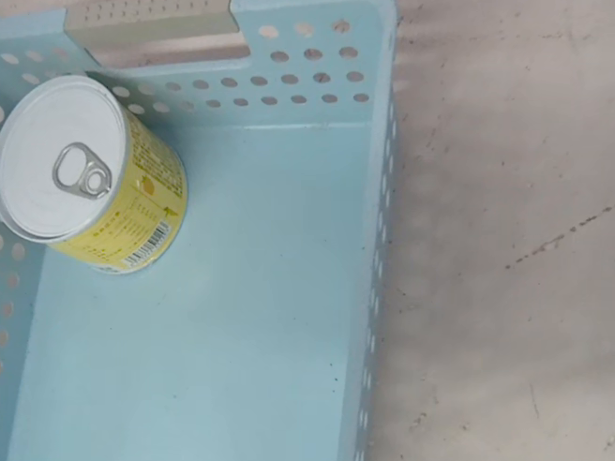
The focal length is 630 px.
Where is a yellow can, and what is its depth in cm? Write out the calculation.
Pixel: (87, 182)
Endpoints: (1, 135), (184, 211)
Apparent size = √((184 − 1)² + (211 − 135)²) = 198 px
True size ≈ 9.3 cm
Depth = focal length × true size ÷ apparent size = 630 × 9.3 ÷ 198 = 29.6 cm
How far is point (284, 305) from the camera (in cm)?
30.1
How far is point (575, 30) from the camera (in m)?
0.277
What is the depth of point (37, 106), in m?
0.300
